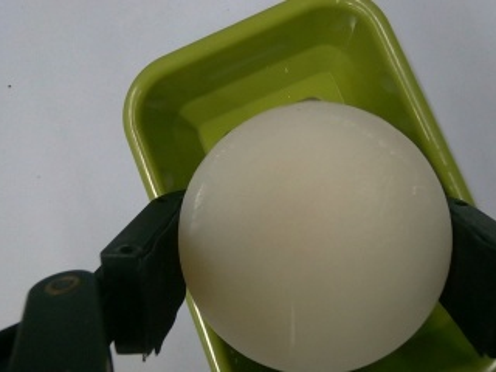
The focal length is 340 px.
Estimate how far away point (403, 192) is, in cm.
7.4
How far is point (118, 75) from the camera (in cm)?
15.2
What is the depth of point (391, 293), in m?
0.07
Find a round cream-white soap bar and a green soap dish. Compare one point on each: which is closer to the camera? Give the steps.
Round cream-white soap bar: at (315, 222), depth ~ 7.3 cm
Green soap dish: at (315, 50), depth ~ 12.5 cm
Comparison: 7.3 < 12.5
Closer to the camera: round cream-white soap bar
